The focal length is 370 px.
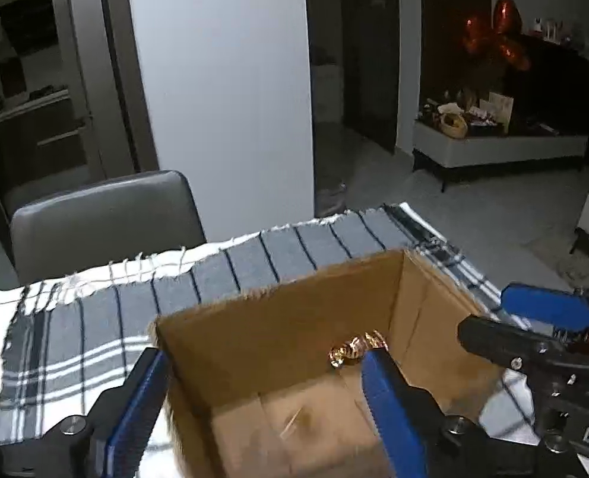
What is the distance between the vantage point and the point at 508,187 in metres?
2.408

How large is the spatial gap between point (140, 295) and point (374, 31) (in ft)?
9.464

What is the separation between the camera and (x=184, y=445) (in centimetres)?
18.8

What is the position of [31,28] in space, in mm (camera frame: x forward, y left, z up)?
(2243, 2303, 1971)

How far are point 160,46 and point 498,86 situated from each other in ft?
7.874

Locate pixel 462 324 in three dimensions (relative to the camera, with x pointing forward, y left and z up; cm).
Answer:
(15.8, -8.1, -4.0)

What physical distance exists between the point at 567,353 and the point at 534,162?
134.41 inches

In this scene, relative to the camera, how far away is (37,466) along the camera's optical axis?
0.175ft

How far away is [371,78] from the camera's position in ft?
9.365

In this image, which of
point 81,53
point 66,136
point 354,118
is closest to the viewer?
point 81,53

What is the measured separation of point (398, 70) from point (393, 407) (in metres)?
2.827

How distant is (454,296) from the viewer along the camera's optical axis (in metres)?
0.280

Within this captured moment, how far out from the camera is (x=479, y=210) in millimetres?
2134

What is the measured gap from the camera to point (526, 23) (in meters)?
2.108

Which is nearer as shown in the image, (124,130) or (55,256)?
(55,256)

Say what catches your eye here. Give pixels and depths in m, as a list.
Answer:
- open cardboard box [269,331]: 0.308 m
- gold-wrapped candy [352,349]: 0.370 m

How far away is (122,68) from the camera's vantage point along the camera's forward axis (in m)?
1.037

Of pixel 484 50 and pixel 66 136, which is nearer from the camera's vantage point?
pixel 484 50
